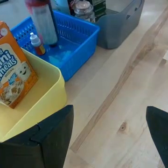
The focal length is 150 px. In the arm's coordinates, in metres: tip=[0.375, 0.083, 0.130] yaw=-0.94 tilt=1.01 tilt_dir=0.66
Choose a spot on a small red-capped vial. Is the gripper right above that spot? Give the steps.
Small red-capped vial: at (37, 44)
Spot straight below the gripper: (109, 153)
Error right in the picture ≈ -0.131 m
Error up in the picture ≈ 0.194 m
Picture right, in the arm's axes = (cos(yaw), sin(yaw)) = (cos(-0.94), sin(-0.94)) = (0.590, -0.808)
Picture up, in the arm's axes = (-sin(yaw), cos(yaw)) = (0.808, 0.590)
Move = error right · picture right + error up · picture up = -0.131 · (0.590, -0.808) + 0.194 · (0.808, 0.590) = (0.079, 0.220) m
New position = tip + move = (0.375, 0.083) + (0.079, 0.220) = (0.454, 0.303) m
Length of the move = √(0.079² + 0.220²) = 0.234 m
Lined up (within 0.02 m)? 0.234 ≥ 0.02, so no
